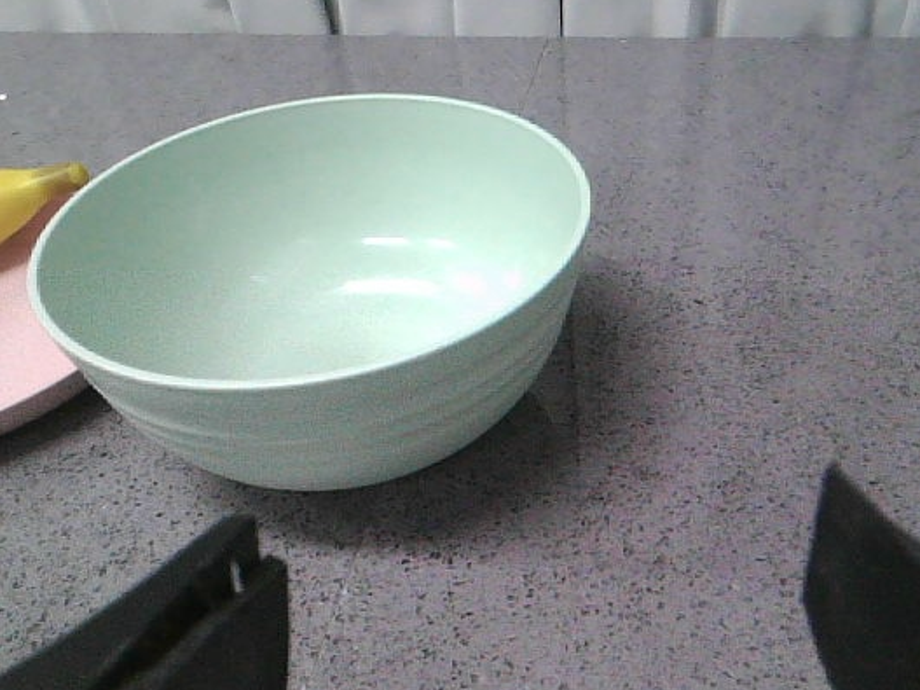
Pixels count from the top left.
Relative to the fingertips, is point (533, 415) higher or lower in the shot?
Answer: Point (533, 415) is higher in the shot.
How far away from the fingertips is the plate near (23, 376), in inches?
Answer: approx 14.1 inches
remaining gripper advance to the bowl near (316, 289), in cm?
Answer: Looks like 28.8 centimeters.
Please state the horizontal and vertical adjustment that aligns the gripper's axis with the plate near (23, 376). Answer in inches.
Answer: It's 9.1 inches left and 3.3 inches down in the gripper's frame.
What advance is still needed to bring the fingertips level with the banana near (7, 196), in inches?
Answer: Estimated 13.7 inches.
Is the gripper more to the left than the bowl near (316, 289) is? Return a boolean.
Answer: false
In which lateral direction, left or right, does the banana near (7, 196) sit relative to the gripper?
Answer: My answer: left.
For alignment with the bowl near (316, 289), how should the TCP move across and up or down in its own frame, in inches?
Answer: To line the gripper up with the bowl near (316, 289) in its own frame, it should move 4.0 inches left and 2.0 inches down.
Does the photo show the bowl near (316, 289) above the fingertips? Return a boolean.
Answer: True.
